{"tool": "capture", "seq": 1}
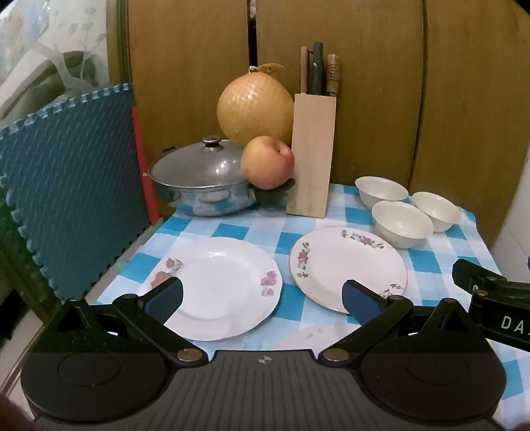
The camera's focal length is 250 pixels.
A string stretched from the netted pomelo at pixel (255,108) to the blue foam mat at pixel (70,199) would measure 55.7 cm.
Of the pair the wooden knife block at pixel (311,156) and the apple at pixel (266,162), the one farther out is the wooden knife block.
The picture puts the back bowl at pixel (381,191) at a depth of 49.8 cm.
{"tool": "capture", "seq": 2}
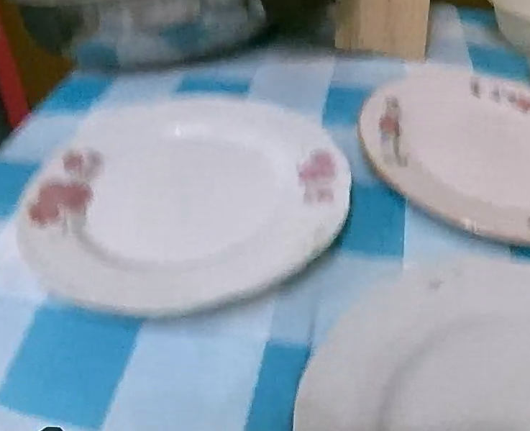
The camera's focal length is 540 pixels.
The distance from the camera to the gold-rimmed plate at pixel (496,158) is 30.9 cm.
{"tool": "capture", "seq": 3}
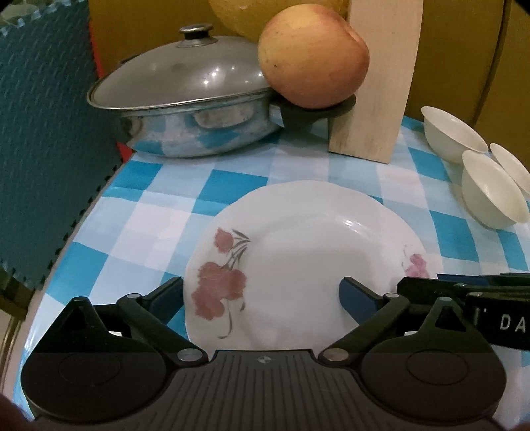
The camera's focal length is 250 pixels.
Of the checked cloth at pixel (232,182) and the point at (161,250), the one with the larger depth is the checked cloth at pixel (232,182).
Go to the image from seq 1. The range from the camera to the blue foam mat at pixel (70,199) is 52.8 cm.
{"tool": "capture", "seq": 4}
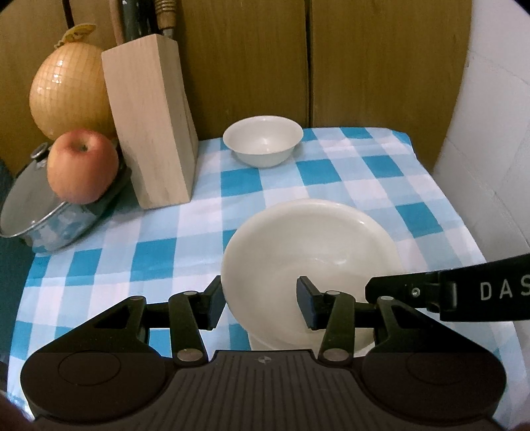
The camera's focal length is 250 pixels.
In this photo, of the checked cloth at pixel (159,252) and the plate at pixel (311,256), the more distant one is the checked cloth.
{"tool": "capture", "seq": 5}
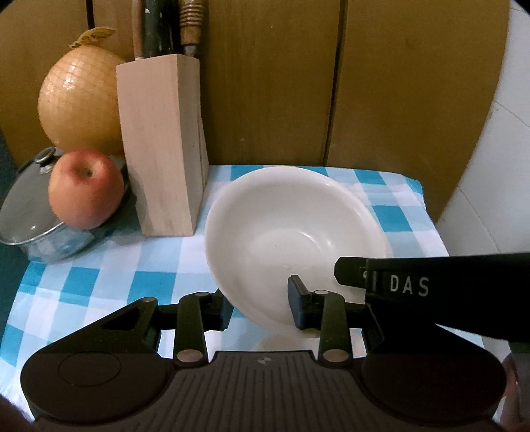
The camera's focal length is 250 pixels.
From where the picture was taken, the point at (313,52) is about 28.9 cm away.
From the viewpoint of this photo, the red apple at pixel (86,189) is 17.5 cm away.
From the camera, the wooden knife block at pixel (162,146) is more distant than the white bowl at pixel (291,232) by 6.2 cm.
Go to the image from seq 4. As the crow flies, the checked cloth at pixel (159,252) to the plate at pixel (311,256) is 18.0 cm.
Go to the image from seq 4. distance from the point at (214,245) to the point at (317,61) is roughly 33.0 cm
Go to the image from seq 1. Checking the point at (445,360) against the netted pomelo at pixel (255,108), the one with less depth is the point at (445,360).
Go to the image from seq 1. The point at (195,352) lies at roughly 6.3 cm from the camera.
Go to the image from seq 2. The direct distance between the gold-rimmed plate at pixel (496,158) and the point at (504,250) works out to 7.9 cm.
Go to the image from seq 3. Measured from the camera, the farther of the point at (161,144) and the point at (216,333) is the point at (161,144).
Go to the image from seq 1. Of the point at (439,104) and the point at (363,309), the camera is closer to the point at (363,309).
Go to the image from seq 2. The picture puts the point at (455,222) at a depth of 25.1 cm.
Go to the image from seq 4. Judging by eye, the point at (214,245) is 27.1 cm from the camera.
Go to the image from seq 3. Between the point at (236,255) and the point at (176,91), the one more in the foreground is the point at (236,255).
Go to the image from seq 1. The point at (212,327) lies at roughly 24.7 cm from the camera.
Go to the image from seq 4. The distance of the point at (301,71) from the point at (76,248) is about 44.1 cm.
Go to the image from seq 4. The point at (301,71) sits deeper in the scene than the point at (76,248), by 7.3 cm.
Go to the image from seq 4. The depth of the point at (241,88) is 36.4 cm.
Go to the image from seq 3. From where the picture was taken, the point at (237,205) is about 17.6 cm away.
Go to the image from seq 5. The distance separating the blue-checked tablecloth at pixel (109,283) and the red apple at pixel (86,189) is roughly 13.3 cm.
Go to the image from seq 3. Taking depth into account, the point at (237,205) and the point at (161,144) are 10.0 cm apart.
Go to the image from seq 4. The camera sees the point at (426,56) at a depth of 31.1 cm.
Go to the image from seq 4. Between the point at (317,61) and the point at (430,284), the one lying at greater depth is the point at (317,61).
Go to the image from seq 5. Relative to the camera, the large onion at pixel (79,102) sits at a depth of 18.9 cm.
